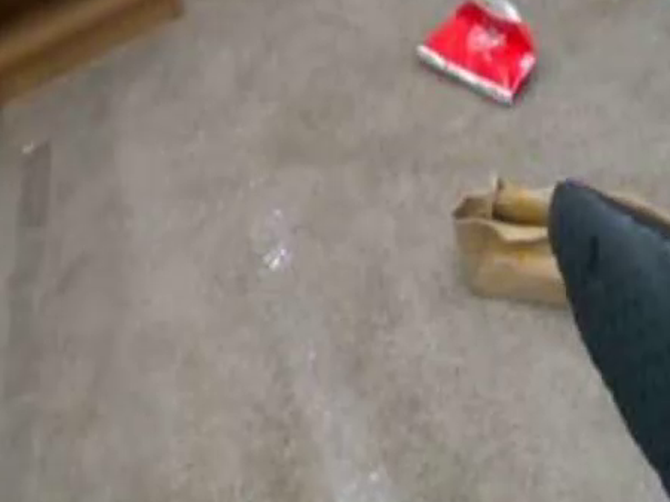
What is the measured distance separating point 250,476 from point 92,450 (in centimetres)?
18.0

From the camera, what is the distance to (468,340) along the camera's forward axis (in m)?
0.722

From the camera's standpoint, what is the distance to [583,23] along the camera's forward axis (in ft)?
3.332

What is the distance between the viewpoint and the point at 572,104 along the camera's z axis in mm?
911

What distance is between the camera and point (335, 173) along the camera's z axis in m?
0.936

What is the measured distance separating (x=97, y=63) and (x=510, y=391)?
0.961 metres

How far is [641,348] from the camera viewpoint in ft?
0.388

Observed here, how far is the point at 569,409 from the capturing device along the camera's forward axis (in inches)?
25.74

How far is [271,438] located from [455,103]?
1.448 feet

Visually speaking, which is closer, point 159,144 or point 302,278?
point 302,278

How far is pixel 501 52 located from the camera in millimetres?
960

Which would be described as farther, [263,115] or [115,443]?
[263,115]

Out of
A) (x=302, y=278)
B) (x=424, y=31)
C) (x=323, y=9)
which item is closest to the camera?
(x=302, y=278)

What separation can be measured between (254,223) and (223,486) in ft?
0.984

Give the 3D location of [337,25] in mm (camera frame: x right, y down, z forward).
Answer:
(2, -275, 1183)

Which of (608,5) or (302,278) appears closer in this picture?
(302,278)

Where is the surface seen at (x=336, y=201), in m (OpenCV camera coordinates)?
(-0.001, -0.047, 0.899)

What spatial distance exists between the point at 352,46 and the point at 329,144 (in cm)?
20.3

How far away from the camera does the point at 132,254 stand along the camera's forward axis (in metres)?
0.925

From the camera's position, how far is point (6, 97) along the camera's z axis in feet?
4.345

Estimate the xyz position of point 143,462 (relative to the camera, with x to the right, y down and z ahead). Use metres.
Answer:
(-0.191, 0.158, 0.711)

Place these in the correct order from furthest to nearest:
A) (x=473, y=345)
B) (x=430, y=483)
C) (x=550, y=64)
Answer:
1. (x=550, y=64)
2. (x=473, y=345)
3. (x=430, y=483)

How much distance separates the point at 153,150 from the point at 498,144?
0.501m
